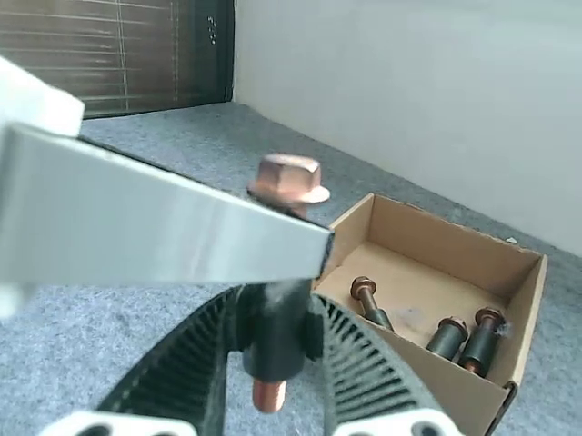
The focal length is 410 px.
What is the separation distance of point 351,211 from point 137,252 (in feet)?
0.926

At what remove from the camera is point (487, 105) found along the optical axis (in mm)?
448

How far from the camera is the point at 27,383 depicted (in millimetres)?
237

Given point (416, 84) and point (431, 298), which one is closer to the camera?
point (431, 298)

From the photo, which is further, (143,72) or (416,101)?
(143,72)

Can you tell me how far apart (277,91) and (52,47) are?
32.8 centimetres

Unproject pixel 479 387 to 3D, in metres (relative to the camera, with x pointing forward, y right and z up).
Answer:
(0.217, 0.094, -0.089)

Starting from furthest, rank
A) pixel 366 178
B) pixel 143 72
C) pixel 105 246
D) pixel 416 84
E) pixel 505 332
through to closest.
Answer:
pixel 143 72, pixel 366 178, pixel 416 84, pixel 505 332, pixel 105 246

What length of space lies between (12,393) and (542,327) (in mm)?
367

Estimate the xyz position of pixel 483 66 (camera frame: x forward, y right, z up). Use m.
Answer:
(0.440, 0.194, 0.162)

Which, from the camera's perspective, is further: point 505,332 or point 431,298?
point 431,298

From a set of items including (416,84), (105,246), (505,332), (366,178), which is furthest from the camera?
(366,178)

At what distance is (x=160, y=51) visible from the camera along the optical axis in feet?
2.186

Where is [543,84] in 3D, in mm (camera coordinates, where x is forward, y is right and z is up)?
(404, 238, 131)

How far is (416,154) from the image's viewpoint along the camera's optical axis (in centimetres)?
52.6

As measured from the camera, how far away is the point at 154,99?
27.43 inches

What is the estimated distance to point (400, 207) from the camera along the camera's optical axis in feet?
1.196

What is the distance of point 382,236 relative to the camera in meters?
0.387

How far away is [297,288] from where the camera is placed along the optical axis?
0.108m

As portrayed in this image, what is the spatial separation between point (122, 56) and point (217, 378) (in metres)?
0.669

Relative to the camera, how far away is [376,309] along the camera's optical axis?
301mm

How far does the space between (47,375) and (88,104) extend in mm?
512

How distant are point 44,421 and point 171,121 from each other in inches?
20.65
